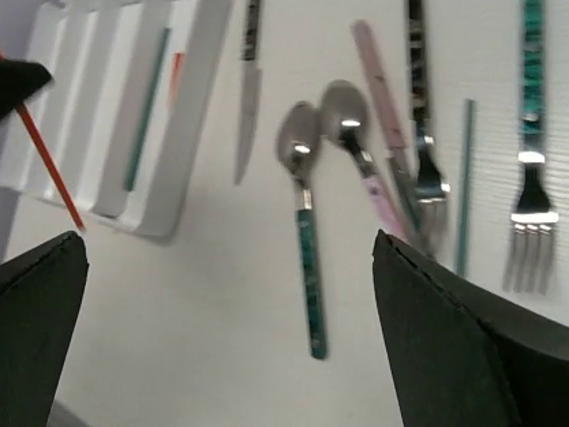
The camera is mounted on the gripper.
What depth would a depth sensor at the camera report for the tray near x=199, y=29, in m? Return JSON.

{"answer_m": 0.511}

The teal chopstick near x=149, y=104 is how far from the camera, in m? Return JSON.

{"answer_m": 0.589}

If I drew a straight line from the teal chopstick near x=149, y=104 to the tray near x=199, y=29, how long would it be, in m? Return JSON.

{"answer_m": 0.119}

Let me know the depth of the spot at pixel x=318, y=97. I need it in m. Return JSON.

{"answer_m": 0.451}

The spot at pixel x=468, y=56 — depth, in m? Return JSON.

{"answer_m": 0.377}

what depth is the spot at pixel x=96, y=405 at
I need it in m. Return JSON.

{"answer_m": 0.570}

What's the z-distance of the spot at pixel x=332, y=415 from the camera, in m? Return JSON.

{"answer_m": 0.401}

